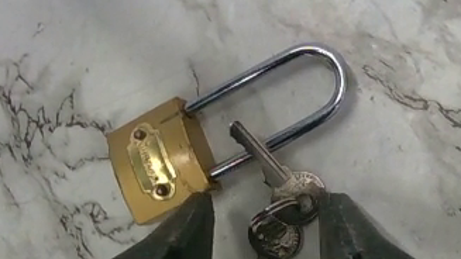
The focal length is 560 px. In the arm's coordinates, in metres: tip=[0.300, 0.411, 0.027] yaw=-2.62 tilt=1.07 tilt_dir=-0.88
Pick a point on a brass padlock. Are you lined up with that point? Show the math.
Brass padlock: pixel (160, 154)
Going straight down, the gripper lands at: (274, 203)
Error right in the picture ≈ -0.031 m
Error up in the picture ≈ 0.014 m
Picture right, in the arm's axes = (cos(yaw), sin(yaw)) = (cos(-2.62), sin(-2.62)) = (-0.867, -0.498)
Picture up, in the arm's axes = (-sin(yaw), cos(yaw)) = (0.498, -0.867)
Move = error right * picture right + error up * picture up = -0.031 * (-0.867, -0.498) + 0.014 * (0.498, -0.867) = (0.034, 0.003) m
Target = tip + move = (0.300, 0.411) + (0.034, 0.003) = (0.334, 0.414) m
Distance to move = sqrt(0.034^2 + 0.003^2) = 0.034 m
Lined up (within 0.02 m)? 0.034 >= 0.02, so no
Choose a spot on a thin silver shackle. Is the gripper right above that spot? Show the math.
Thin silver shackle: pixel (320, 51)
Going straight down, the gripper lands at: (274, 203)
Error right in the picture ≈ 0.014 m
Error up in the picture ≈ 0.043 m
Picture right, in the arm's axes = (cos(yaw), sin(yaw)) = (cos(-2.62), sin(-2.62)) = (-0.867, -0.498)
Picture up, in the arm's axes = (-sin(yaw), cos(yaw)) = (0.498, -0.867)
Move = error right * picture right + error up * picture up = 0.014 * (-0.867, -0.498) + 0.043 * (0.498, -0.867) = (0.009, -0.044) m
Target = tip + move = (0.300, 0.411) + (0.009, -0.044) = (0.309, 0.367) m
Distance to move = sqrt(0.009^2 + (-0.044)^2) = 0.045 m
Lined up (within 0.02 m)? 0.045 >= 0.02, so no
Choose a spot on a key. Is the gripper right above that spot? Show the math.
Key: pixel (300, 185)
Going straight down, the gripper lands at: (274, 203)
Error right in the picture ≈ 0.007 m
Error up in the picture ≈ 0.005 m
Picture right, in the arm's axes = (cos(yaw), sin(yaw)) = (cos(-2.62), sin(-2.62)) = (-0.867, -0.498)
Picture up, in the arm's axes = (-sin(yaw), cos(yaw)) = (0.498, -0.867)
Move = error right * picture right + error up * picture up = 0.007 * (-0.867, -0.498) + 0.005 * (0.498, -0.867) = (-0.004, -0.008) m
Target = tip + move = (0.300, 0.411) + (-0.004, -0.008) = (0.296, 0.403) m
Distance to move = sqrt((-0.004)^2 + (-0.008)^2) = 0.009 m
Lined up (within 0.02 m)? 0.009 < 0.02, so yes
